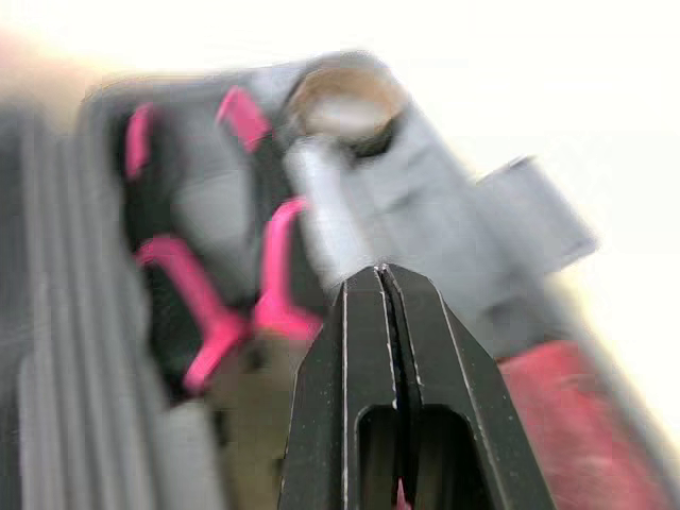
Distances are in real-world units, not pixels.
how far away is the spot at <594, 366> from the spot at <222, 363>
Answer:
101 mm
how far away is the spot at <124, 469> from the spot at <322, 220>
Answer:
83 mm
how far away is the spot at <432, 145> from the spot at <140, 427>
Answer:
131 mm
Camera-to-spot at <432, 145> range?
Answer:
Roughly 158 mm.
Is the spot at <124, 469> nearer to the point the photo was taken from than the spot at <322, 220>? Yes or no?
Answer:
yes
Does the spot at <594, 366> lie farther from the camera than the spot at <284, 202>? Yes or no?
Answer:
no
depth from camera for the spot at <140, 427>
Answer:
I'd say 96 mm.
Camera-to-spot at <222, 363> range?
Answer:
Around 107 mm.
